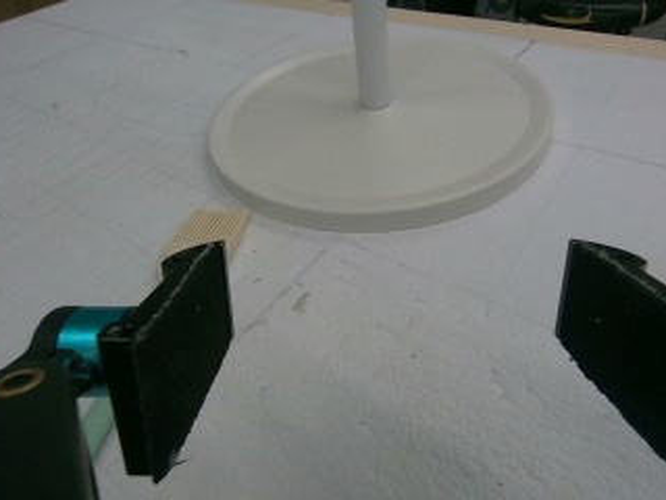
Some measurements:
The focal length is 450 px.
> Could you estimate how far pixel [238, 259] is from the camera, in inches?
Roughly 8.4 inches.
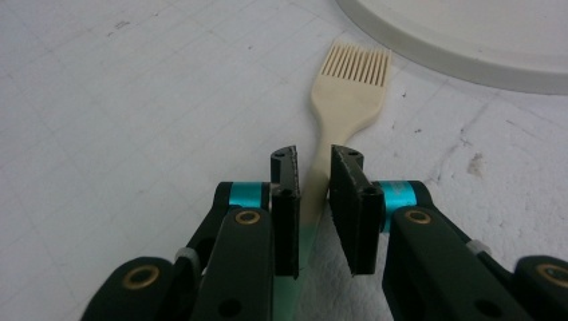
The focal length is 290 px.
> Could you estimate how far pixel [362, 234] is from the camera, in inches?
Roughly 2.8 inches.
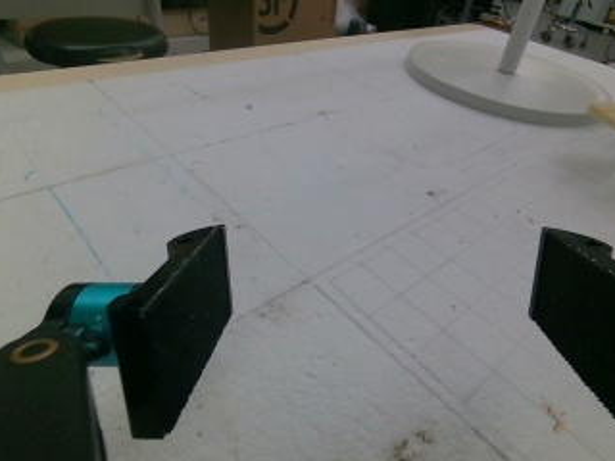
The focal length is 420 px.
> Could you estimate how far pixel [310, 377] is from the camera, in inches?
Roughly 5.7 inches.
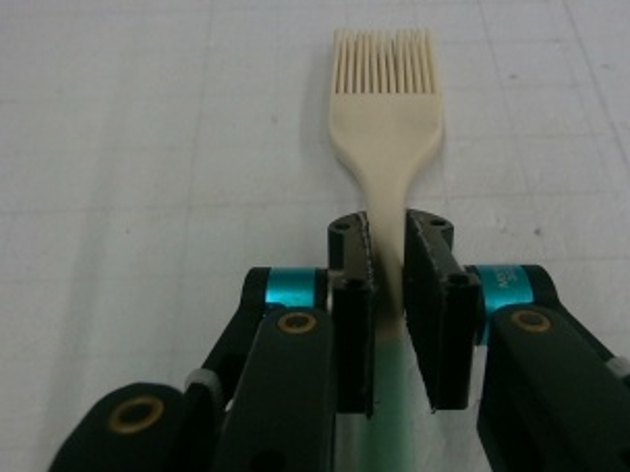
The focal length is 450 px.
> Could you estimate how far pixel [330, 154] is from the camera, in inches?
Roughly 4.9 inches.
